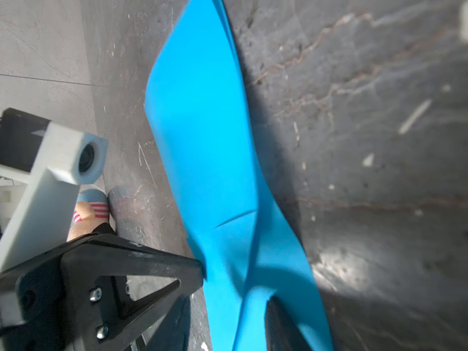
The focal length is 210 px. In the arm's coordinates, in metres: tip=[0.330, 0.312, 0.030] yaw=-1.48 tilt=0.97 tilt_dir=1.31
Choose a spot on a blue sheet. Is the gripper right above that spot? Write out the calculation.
Blue sheet: at (246, 245)
Where the gripper would land: (252, 290)
Offset right in the picture ≈ -0.004 m
Offset up in the picture ≈ 0.021 m
Picture right, in the arm's axes = (cos(yaw), sin(yaw)) = (cos(-1.48), sin(-1.48)) = (0.091, -0.996)
Picture up, in the arm's axes = (-sin(yaw), cos(yaw)) = (0.996, 0.091)
Move = offset right × picture right + offset up × picture up = -0.004 × (0.091, -0.996) + 0.021 × (0.996, 0.091) = (0.021, 0.006) m
New position = tip + move = (0.330, 0.312) + (0.021, 0.006) = (0.351, 0.318) m
Distance to move = √(0.021² + 0.006²) = 0.022 m
Lined up (within 0.02 m)? 0.022 ≥ 0.02, so no
